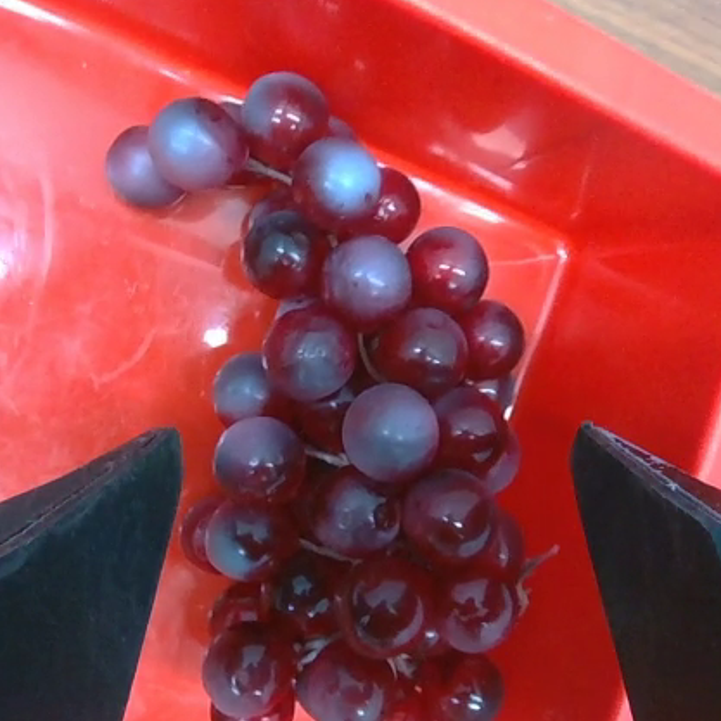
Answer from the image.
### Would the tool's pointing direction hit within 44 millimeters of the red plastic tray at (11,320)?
no

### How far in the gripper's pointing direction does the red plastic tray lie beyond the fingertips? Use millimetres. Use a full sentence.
The red plastic tray lies ahead of the gripper tips, along the gripper axis, by 34 millimeters.

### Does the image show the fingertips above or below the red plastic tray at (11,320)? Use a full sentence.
In the image, the fingertips are below the red plastic tray at (11,320).

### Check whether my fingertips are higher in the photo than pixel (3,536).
Yes.

